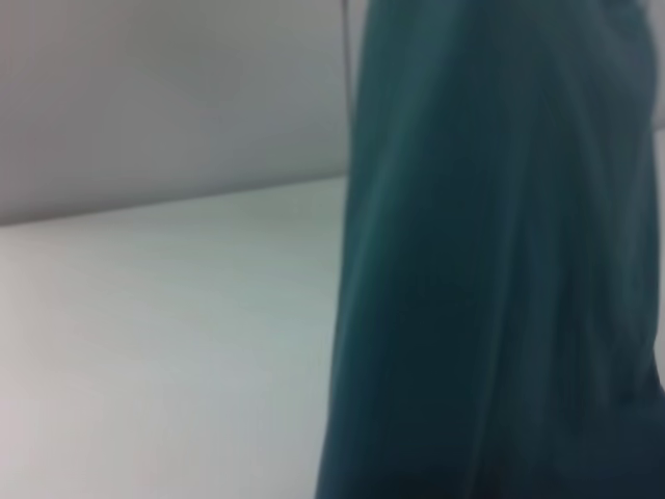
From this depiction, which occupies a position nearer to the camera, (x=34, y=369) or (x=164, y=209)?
(x=34, y=369)

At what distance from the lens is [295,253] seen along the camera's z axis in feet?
1.715

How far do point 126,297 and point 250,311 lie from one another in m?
0.097

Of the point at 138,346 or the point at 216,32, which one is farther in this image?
the point at 216,32

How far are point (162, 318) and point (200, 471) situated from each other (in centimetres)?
15.7

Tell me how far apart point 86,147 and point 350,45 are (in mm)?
280

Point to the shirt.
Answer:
[499, 261]

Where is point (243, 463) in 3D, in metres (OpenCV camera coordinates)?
(-0.045, 0.099, 0.296)

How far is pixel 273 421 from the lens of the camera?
32.3cm

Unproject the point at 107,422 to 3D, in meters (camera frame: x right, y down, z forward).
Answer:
(-0.120, 0.089, 0.329)

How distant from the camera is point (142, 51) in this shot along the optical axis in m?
0.591

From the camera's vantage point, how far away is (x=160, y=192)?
0.656 meters

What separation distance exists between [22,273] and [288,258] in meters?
0.210

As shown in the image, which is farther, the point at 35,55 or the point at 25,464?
the point at 35,55

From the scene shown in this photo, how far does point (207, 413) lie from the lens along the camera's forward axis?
0.333 m

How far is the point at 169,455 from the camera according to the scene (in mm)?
304

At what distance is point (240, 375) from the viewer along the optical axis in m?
0.362

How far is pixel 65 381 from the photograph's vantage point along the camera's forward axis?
366 millimetres
